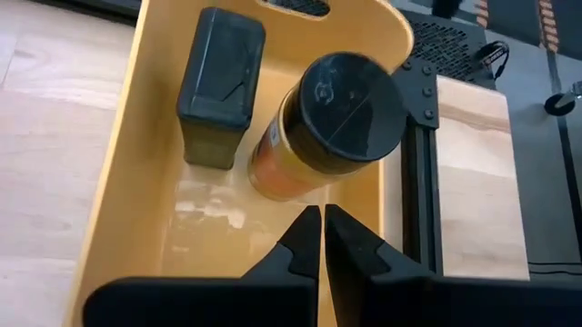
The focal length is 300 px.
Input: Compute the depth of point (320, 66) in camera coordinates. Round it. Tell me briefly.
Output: Its depth is about 0.11 metres.
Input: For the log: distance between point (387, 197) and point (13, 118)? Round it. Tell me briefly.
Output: 0.25 metres or so.
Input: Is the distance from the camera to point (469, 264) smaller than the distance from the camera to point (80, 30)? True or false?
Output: false
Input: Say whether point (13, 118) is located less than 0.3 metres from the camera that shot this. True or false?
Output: true
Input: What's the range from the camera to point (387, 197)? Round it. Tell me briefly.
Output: It's roughly 0.23 metres from the lens.
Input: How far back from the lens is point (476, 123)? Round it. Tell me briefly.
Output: It's about 0.28 metres away.
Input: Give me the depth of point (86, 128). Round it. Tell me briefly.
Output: Roughly 0.18 metres from the viewpoint.
